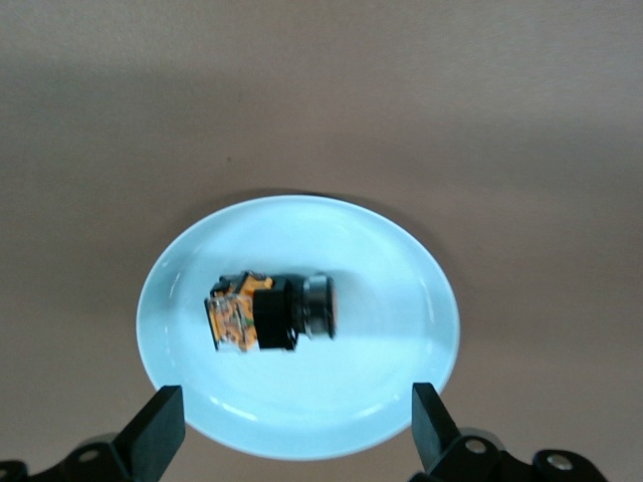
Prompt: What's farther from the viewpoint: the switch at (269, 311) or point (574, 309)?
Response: Point (574, 309).

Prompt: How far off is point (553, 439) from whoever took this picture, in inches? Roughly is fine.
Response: 11 in.

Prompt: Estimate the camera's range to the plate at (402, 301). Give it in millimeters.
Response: 234 mm.

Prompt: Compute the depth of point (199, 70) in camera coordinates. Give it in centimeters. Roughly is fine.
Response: 19 cm.

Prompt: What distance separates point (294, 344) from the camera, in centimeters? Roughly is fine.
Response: 21 cm.

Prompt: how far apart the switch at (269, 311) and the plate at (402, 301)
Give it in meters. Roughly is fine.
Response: 0.08 m.

